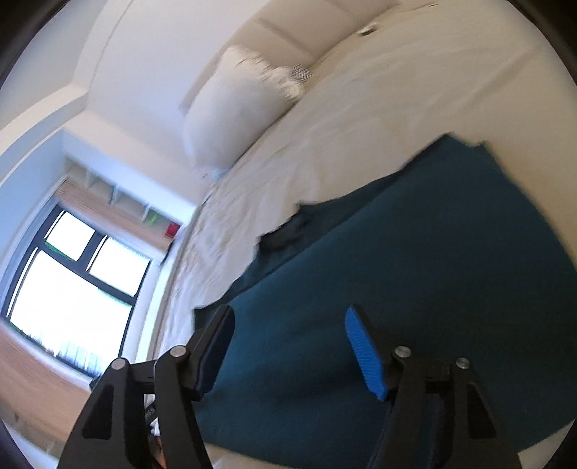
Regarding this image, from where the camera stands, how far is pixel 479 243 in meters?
0.107

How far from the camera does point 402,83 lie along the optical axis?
0.271 meters

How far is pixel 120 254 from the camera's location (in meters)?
2.015

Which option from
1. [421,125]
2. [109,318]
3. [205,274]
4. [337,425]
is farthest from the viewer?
[109,318]

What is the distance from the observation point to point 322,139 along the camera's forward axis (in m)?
0.408

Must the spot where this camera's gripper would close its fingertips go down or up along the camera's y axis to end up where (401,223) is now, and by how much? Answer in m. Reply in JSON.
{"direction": "up", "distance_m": 0.059}

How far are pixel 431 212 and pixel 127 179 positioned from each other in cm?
233.6

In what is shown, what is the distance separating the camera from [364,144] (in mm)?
283

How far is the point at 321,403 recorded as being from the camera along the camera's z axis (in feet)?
0.459

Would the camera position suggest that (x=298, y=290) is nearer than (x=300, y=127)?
Yes

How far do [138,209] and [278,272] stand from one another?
250.3 cm

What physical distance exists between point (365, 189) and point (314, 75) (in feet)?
3.614

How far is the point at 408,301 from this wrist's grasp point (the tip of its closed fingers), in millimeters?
79

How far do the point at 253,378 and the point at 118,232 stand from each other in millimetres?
2538

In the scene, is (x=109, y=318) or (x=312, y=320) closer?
(x=312, y=320)

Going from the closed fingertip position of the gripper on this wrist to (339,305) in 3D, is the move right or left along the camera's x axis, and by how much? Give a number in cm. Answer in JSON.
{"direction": "right", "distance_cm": 3.9}

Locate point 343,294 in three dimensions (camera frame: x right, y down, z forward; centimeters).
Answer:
(4.4, 3.7, 18.0)

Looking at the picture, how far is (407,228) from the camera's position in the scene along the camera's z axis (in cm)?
15.9

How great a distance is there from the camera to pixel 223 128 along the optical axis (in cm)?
90.7

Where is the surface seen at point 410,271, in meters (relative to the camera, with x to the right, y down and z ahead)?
(0.086, 0.015, 0.142)

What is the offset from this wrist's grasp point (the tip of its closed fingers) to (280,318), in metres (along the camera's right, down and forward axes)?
(-0.012, 0.034, 0.095)

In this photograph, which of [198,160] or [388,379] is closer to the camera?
[388,379]

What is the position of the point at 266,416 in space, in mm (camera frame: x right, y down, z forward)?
(-23, 160, 169)

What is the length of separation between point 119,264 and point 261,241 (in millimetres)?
2515

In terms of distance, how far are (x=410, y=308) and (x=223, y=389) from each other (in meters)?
0.245

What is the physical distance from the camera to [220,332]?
9.3 cm

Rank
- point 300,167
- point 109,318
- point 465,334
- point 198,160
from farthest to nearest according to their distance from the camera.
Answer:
point 109,318 > point 198,160 > point 300,167 > point 465,334
